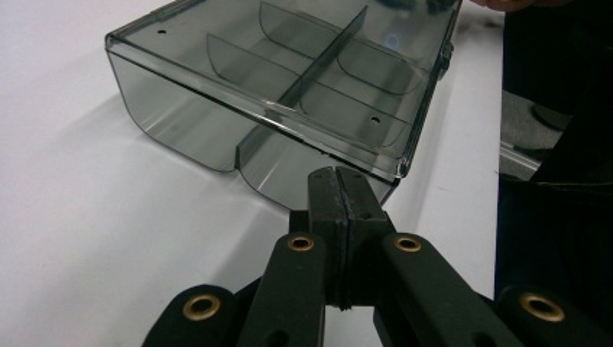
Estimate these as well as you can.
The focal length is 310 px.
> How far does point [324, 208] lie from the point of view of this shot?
About 8 centimeters.
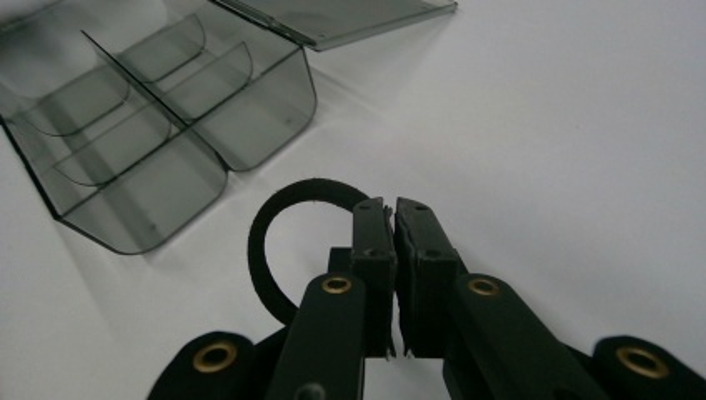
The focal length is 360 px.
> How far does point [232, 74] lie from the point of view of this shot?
About 22 centimeters.
